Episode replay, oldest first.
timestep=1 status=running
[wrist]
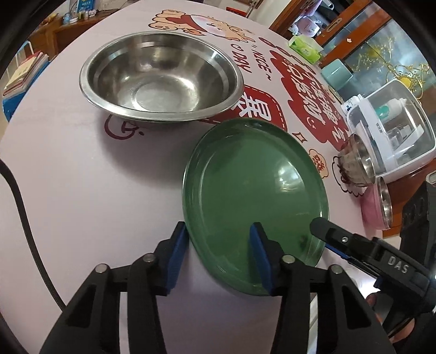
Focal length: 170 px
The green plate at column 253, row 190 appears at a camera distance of 15.5 cm.
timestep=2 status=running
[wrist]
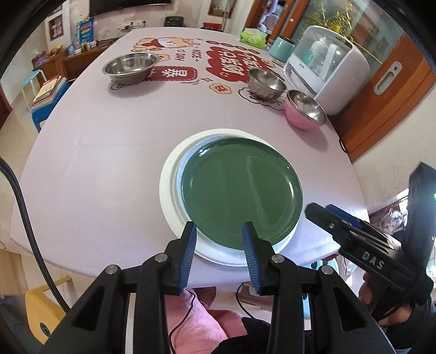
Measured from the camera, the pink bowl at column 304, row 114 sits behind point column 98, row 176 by 9.9 cm.
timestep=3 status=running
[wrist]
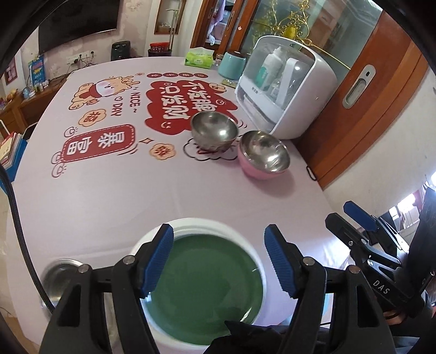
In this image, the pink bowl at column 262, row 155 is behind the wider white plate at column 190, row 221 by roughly 10.4 cm.
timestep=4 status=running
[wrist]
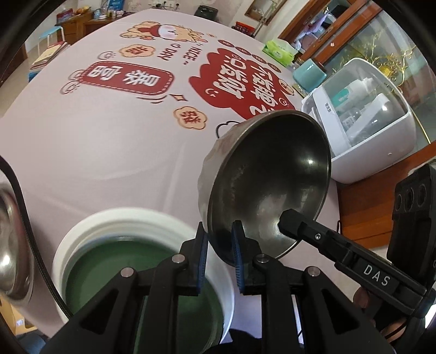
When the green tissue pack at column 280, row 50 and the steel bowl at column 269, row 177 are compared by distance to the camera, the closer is the steel bowl.
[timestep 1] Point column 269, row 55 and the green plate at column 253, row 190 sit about 38.6 cm from each other.
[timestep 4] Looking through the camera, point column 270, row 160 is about 13.0 cm away.
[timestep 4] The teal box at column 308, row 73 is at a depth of 47.5 cm.
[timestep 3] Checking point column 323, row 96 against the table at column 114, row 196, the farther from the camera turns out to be point column 323, row 96.
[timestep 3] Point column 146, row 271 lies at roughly 6.9 cm from the camera.
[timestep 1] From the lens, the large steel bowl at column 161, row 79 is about 15.8 cm away.
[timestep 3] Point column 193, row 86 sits 54.0 cm from the camera.
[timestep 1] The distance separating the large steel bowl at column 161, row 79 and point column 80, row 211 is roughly 16.0 cm.
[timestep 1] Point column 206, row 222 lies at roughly 12.7 cm from the camera.
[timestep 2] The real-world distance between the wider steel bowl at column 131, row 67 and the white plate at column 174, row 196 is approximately 41.0 cm.
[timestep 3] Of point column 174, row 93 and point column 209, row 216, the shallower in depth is point column 209, row 216.
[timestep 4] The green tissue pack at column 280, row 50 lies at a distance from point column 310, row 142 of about 69.2 cm.
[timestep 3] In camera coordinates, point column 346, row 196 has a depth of 36.3 cm.
